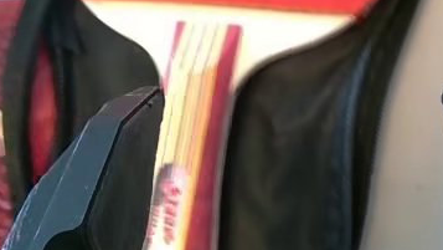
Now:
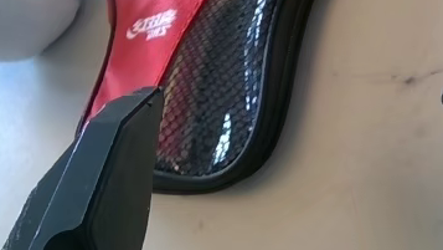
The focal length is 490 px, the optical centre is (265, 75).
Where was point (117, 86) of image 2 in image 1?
hidden
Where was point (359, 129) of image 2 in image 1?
out of view
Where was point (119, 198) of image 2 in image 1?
on the gripper
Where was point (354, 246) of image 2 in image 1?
out of view
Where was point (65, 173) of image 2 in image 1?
on the gripper
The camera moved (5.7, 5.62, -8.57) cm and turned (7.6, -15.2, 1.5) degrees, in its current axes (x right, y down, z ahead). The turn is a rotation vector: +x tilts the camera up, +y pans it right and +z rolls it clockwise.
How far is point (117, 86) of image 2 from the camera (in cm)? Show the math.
Match in image 1: hidden, so can't triangulate
Depth by eye ≈ 26.8 cm
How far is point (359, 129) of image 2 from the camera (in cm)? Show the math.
Match in image 1: out of view, so can't triangulate
Depth by eye ≈ 21.1 cm
